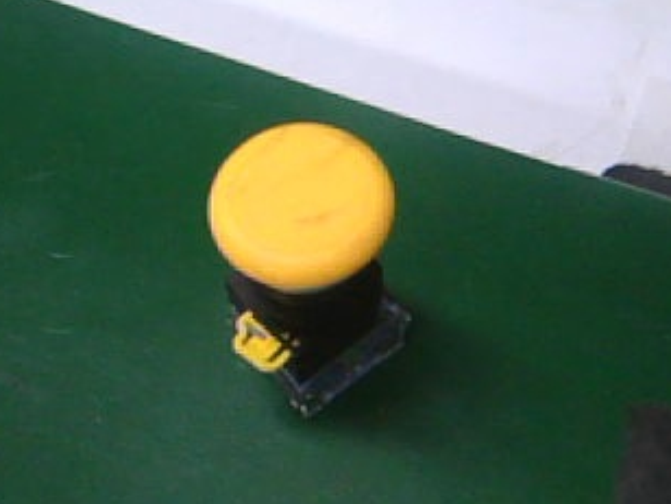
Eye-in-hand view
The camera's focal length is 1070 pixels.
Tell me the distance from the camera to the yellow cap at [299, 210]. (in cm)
around 20.1 centimeters
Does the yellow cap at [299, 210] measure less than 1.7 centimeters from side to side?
no
